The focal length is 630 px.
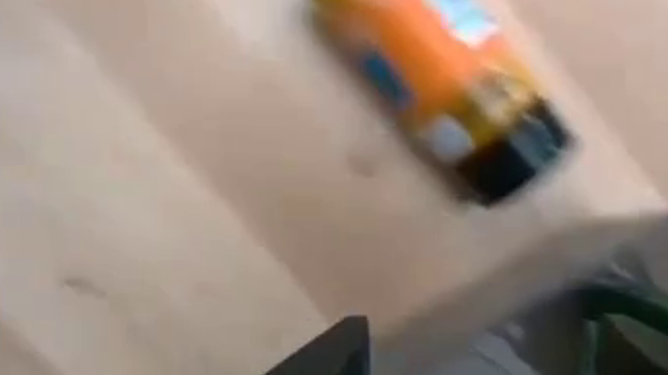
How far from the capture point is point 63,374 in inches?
10.69

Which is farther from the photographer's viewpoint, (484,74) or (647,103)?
(647,103)

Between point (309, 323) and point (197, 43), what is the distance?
0.12 metres

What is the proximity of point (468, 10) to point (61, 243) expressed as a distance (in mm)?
184

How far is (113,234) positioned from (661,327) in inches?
8.65

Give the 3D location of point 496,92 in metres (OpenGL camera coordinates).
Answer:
(0.057, 0.033, -0.215)

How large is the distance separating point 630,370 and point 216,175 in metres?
0.20

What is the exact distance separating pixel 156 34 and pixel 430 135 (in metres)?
0.12

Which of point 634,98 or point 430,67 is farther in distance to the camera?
point 634,98

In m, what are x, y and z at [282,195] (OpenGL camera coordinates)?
(-0.020, -0.004, -0.267)

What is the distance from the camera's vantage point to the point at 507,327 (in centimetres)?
26.5

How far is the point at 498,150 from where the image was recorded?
0.716ft

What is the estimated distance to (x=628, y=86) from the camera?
0.26 m

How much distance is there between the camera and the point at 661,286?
0.26 metres

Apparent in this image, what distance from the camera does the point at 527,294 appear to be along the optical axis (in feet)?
0.87

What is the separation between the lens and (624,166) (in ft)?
0.86

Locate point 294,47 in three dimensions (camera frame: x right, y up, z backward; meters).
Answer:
(-0.015, 0.057, -0.265)

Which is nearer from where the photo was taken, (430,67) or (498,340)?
(430,67)

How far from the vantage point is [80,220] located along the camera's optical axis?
0.27 metres

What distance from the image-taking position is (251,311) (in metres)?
0.27
